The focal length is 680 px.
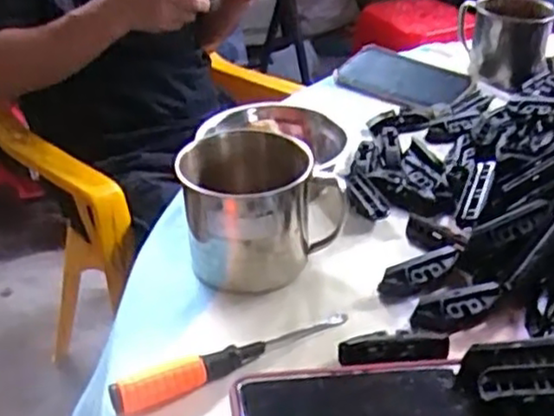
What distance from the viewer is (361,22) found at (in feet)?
7.17

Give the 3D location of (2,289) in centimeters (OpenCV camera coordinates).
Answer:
(-64.5, 19.2, 167.2)

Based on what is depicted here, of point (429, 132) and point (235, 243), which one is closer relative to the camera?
point (235, 243)

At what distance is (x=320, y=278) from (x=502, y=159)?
0.637 feet

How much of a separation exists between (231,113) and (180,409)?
1.017 feet

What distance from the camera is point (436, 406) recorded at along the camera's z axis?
392 mm

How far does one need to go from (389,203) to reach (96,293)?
47.51 inches

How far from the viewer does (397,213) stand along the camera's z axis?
1.877ft

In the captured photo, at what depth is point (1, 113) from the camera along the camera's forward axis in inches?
43.94

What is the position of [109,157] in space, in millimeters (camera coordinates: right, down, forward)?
(-275, -83, 1157)

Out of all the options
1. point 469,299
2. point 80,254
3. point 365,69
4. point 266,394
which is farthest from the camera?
point 80,254

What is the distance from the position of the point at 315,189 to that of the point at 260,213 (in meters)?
0.15

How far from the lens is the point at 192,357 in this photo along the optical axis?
1.413ft

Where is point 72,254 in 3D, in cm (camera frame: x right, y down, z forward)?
(-36.6, 8.4, 126.4)

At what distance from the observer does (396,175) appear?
24.06 inches

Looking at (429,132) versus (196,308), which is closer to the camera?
(196,308)

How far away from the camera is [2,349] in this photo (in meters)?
1.57

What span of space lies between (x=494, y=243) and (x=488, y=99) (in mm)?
318

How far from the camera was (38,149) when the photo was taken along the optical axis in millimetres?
1103

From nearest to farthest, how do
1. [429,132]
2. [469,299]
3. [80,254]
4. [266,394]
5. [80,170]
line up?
[266,394]
[469,299]
[429,132]
[80,170]
[80,254]

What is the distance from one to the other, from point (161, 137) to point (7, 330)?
0.71 m

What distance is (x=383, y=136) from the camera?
681 mm

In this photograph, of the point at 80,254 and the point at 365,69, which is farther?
the point at 80,254
